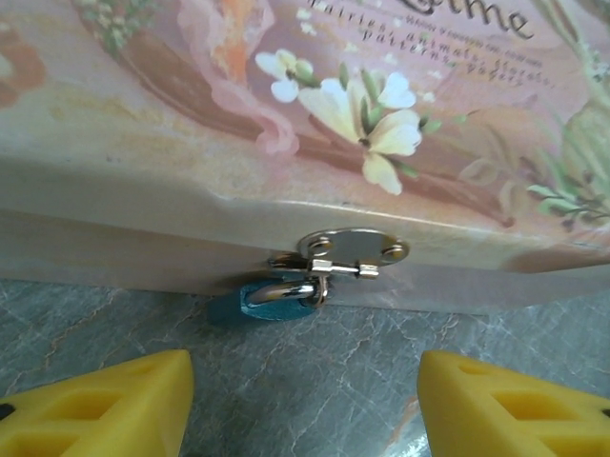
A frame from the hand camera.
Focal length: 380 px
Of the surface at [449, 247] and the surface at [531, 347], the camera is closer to the surface at [449, 247].
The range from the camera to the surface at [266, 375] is 0.132 metres.
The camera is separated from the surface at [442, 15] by 0.099 metres.
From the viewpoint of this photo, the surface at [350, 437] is 0.134 metres away.
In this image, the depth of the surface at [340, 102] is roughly 0.074 metres.
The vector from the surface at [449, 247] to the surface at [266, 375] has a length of 0.085 metres.
